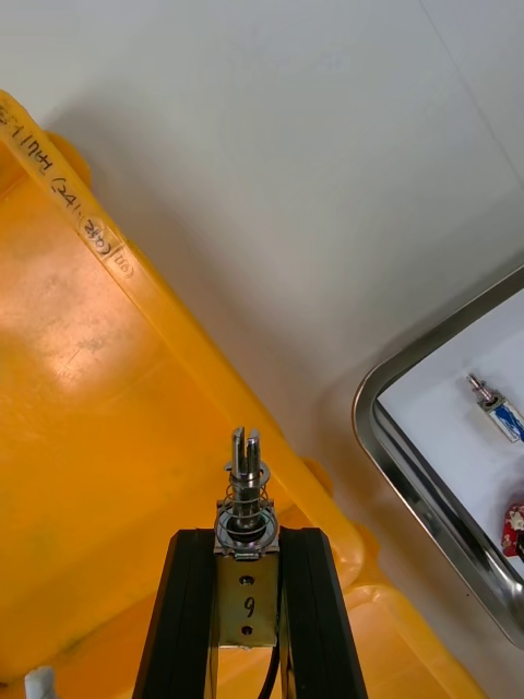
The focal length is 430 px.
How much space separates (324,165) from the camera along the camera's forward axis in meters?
0.25

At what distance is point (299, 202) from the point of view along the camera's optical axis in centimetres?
25.2

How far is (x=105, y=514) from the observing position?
0.30m

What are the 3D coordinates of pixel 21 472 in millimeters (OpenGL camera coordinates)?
(-157, -91, -290)

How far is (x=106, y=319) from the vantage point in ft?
0.87

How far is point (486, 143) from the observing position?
244mm

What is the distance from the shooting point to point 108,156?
246mm

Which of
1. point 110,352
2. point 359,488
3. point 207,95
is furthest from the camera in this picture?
point 359,488

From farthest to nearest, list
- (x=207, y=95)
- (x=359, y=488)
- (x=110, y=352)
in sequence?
(x=359, y=488) → (x=110, y=352) → (x=207, y=95)

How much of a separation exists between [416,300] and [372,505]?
14.5 centimetres

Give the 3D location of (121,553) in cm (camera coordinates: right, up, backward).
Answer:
(-9.3, -15.4, -30.6)

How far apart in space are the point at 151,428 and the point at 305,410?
10.2 cm

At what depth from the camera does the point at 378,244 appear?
257mm

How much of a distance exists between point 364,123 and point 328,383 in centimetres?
15.6

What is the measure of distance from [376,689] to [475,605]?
4.13 inches

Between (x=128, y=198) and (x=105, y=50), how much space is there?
0.08 meters

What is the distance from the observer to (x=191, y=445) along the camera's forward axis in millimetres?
286

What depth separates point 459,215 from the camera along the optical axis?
25.3 cm

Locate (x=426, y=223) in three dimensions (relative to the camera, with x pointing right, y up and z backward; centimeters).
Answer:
(10.4, 6.9, -25.4)

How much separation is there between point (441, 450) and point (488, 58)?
0.771 feet

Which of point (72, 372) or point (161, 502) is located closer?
point (72, 372)

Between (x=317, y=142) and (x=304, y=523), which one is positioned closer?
(x=317, y=142)
